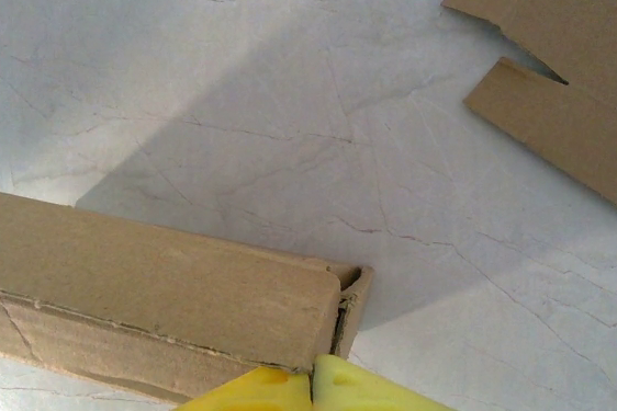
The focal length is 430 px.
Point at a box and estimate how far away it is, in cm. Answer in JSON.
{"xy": [158, 311], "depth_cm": 9.6}
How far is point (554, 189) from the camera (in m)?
0.230
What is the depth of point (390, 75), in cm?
25.0
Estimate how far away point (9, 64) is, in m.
0.303
